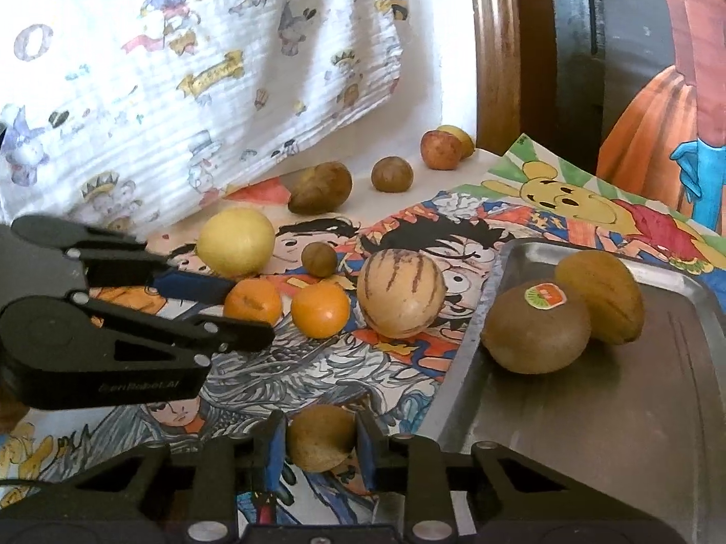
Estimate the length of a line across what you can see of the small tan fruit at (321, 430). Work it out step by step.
Actual span ≈ 2.4 cm
Edge pixels: (321, 404), (321, 472)
Span in pixels = 472 - 404 = 68 px
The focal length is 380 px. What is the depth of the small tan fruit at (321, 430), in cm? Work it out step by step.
Distance from the camera = focal length · actual span / span in pixels = 380 · 2.4 / 68 = 13.4 cm
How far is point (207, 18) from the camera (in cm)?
24.6
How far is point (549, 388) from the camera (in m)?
0.179
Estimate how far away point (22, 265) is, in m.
0.125
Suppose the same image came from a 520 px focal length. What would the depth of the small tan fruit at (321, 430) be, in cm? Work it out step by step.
Distance from the camera = focal length · actual span / span in pixels = 520 · 2.4 / 68 = 18.4 cm
